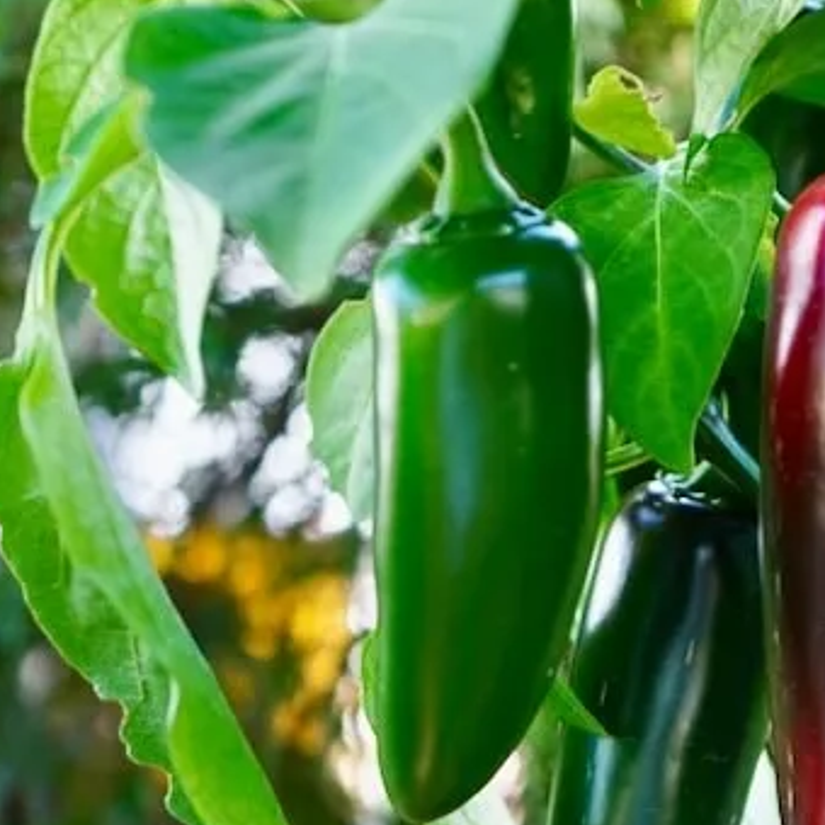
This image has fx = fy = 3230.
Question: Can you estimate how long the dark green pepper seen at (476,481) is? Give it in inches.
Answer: close to 3.6 in

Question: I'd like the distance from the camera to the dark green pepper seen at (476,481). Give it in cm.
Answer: 43.6 cm or so.

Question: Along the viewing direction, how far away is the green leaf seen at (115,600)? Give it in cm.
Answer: Its depth is about 41.8 cm.

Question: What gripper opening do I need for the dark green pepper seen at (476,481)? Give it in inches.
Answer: Maybe 1.2 in.

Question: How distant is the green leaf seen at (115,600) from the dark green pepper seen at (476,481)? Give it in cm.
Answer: It comes to 5.3 cm.

